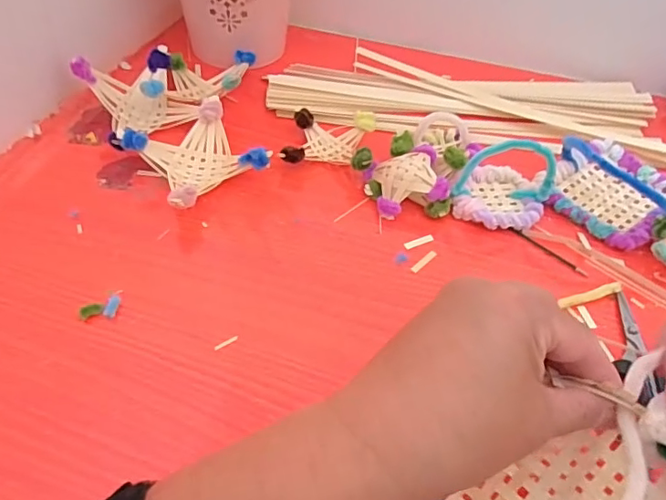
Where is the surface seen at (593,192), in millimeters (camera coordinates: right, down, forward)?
(210, -47, 433)

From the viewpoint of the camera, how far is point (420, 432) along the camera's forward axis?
0.594 ft

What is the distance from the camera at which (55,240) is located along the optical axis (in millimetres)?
361

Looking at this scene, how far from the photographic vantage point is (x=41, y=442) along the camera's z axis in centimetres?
27.1

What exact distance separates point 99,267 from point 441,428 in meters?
0.257

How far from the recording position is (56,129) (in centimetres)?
44.2

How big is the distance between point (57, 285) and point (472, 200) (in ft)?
0.950

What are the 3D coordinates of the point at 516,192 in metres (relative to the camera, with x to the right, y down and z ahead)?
(0.143, -0.045, 0.418)

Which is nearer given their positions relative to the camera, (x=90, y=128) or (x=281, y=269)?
(x=281, y=269)

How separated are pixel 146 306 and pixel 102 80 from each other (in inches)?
8.43

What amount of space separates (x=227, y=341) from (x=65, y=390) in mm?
90

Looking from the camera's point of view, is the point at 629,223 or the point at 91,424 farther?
the point at 629,223

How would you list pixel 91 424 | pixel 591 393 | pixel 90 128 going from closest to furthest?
pixel 591 393, pixel 91 424, pixel 90 128

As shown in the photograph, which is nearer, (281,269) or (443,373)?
(443,373)

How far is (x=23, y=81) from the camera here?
2.126ft

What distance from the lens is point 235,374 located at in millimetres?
305

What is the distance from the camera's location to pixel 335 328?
0.330 metres

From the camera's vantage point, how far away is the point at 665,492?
22.5cm

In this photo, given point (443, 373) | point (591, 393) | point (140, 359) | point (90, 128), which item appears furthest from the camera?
point (90, 128)

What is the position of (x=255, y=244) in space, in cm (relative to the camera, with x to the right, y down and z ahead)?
(-5.4, -0.4, 37.3)

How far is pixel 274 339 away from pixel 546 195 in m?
0.234

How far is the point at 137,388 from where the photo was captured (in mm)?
295

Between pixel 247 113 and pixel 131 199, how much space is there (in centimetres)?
13.5
